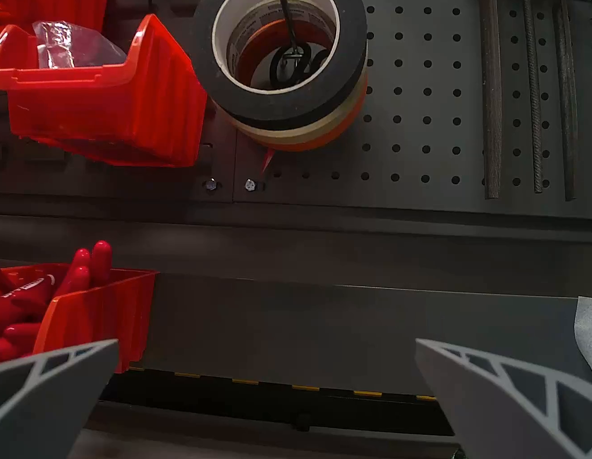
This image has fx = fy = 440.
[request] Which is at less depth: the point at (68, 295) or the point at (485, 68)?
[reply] the point at (68, 295)
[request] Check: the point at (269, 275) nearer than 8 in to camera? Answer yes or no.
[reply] no
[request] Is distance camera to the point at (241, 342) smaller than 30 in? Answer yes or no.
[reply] yes
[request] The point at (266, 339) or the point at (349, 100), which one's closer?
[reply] the point at (349, 100)
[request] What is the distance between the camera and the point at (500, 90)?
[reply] about 14.0 in
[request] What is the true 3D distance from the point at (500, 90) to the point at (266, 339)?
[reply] about 11.1 in
